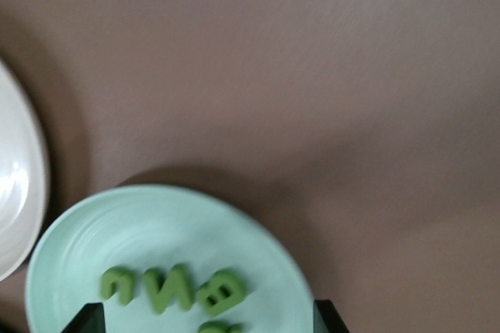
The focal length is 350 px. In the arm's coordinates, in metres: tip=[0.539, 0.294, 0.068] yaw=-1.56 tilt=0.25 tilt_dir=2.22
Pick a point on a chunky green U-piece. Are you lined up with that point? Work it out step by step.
Chunky green U-piece: at (119, 280)
Where the gripper would land: (236, 244)
Gap right in the image ~ -0.083 m
Gap up in the image ~ -0.032 m
Image right, in the arm's axes = (cos(yaw), sin(yaw)) = (cos(-1.56), sin(-1.56)) = (0.011, -1.000)
Image up, in the arm's axes = (-sin(yaw), cos(yaw)) = (1.000, 0.011)
Move = gap right * image right + gap up * image up = -0.083 * (0.011, -1.000) + (-0.032) * (1.000, 0.011) = (-0.033, 0.083) m
Target = tip + move = (0.539, 0.294) + (-0.033, 0.083) = (0.506, 0.377) m
Length of the move = sqrt((-0.033)**2 + 0.083**2) = 0.089 m
Lined up (within 0.02 m)? 0.089 >= 0.02, so no
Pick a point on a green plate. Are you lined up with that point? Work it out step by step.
Green plate: at (139, 228)
Where the gripper would land: (236, 244)
Gap right in the image ~ -0.067 m
Gap up in the image ~ 0.006 m
Image right, in the arm's axes = (cos(yaw), sin(yaw)) = (cos(-1.56), sin(-1.56)) = (0.011, -1.000)
Image up, in the arm's axes = (-sin(yaw), cos(yaw)) = (1.000, 0.011)
Move = gap right * image right + gap up * image up = -0.067 * (0.011, -1.000) + 0.006 * (1.000, 0.011) = (0.005, 0.067) m
Target = tip + move = (0.539, 0.294) + (0.005, 0.067) = (0.544, 0.361) m
Length of the move = sqrt(0.005**2 + 0.067**2) = 0.067 m
Lined up (within 0.02 m)? 0.067 >= 0.02, so no
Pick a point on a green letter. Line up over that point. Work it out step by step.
Green letter: at (161, 290)
Where the gripper would land: (236, 244)
Gap right in the image ~ -0.052 m
Gap up in the image ~ -0.037 m
Image right, in the arm's axes = (cos(yaw), sin(yaw)) = (cos(-1.56), sin(-1.56)) = (0.011, -1.000)
Image up, in the arm's axes = (-sin(yaw), cos(yaw)) = (1.000, 0.011)
Move = gap right * image right + gap up * image up = -0.052 * (0.011, -1.000) + (-0.037) * (1.000, 0.011) = (-0.038, 0.052) m
Target = tip + move = (0.539, 0.294) + (-0.038, 0.052) = (0.501, 0.346) m
Length of the move = sqrt((-0.038)**2 + 0.052**2) = 0.064 m
Lined up before moving (within 0.02 m)? 0.064 >= 0.02, so no
